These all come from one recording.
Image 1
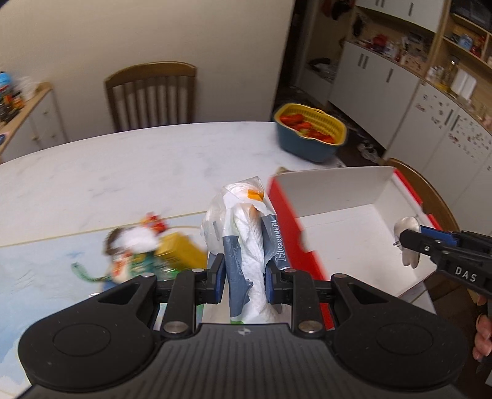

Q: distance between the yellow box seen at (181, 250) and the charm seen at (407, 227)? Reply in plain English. A straight line from the yellow box seen at (181, 250) to the charm seen at (407, 227) would be 0.260 metres long.
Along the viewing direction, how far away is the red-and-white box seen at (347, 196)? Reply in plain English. From the lens, the red-and-white box seen at (347, 196) is about 0.416 metres away.
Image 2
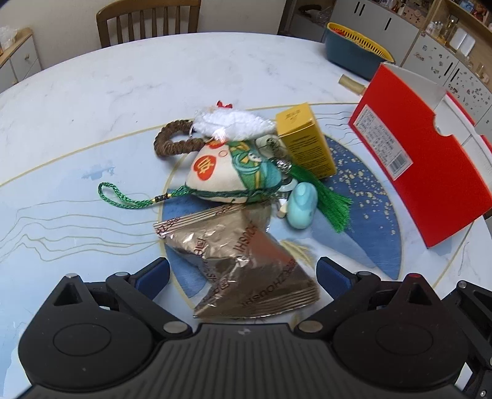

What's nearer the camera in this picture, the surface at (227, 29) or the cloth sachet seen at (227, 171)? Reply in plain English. Of the surface at (227, 29) and the cloth sachet seen at (227, 171), nearest the camera position is the cloth sachet seen at (227, 171).
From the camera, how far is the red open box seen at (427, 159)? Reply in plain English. In camera coordinates, the red open box seen at (427, 159) has a depth of 0.193 metres.
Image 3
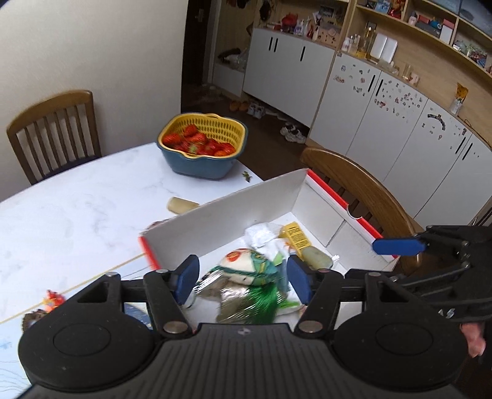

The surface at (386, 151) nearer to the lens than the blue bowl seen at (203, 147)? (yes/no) No
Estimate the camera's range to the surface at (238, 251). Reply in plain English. The camera's distance to the surface at (238, 251) comes out to 0.286 metres.
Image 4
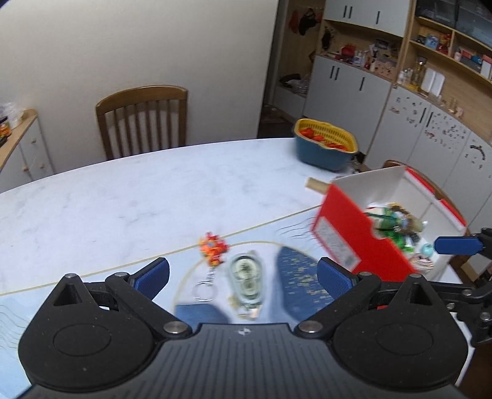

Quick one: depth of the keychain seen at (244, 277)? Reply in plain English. The keychain seen at (244, 277) appears at a camera distance of 0.305 metres.
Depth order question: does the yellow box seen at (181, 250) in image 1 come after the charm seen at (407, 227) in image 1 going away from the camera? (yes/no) Yes
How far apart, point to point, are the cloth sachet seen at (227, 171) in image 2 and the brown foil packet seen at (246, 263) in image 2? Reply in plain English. The estimated distance from the brown foil packet seen at (246, 263) in image 2 to the cloth sachet seen at (227, 171) in image 2 is 0.069 metres.
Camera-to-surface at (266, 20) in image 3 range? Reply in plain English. Seen from the camera, the surface at (266, 20) in image 3 lies at a depth of 1.916 metres.
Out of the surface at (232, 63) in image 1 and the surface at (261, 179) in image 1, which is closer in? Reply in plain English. Between the surface at (261, 179) in image 1 and the surface at (232, 63) in image 1, the nearer to the camera turns out to be the surface at (261, 179) in image 1.
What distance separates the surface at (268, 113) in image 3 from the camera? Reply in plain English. From where the picture was taken, the surface at (268, 113) in image 3 is about 2.494 metres away.
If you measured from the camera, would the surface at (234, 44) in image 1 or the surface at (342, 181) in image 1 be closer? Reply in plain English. Measured from the camera, the closer of the surface at (234, 44) in image 1 and the surface at (342, 181) in image 1 is the surface at (342, 181) in image 1.
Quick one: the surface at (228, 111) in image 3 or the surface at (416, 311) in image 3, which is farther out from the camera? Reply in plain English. Between the surface at (416, 311) in image 3 and the surface at (228, 111) in image 3, the object deeper in the scene is the surface at (228, 111) in image 3.
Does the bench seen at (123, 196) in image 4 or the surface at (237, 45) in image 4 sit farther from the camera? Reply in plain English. Comparing the surface at (237, 45) in image 4 and the bench seen at (123, 196) in image 4, the more distant object is the surface at (237, 45) in image 4.
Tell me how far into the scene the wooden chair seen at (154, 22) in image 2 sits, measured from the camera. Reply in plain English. Seen from the camera, the wooden chair seen at (154, 22) in image 2 lies at a depth of 0.739 metres.
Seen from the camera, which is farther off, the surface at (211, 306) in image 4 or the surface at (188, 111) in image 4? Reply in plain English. Of the surface at (211, 306) in image 4 and the surface at (188, 111) in image 4, the one farther from the camera is the surface at (188, 111) in image 4.
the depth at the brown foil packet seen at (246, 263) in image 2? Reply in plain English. The distance from the camera to the brown foil packet seen at (246, 263) in image 2 is 0.124 metres.
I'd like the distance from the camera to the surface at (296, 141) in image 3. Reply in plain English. In camera coordinates, the surface at (296, 141) in image 3 has a depth of 2.136 metres.
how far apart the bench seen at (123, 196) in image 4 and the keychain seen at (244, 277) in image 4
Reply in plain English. In the real scene, the bench seen at (123, 196) in image 4 and the keychain seen at (244, 277) in image 4 are separated by 0.285 metres, point to point.
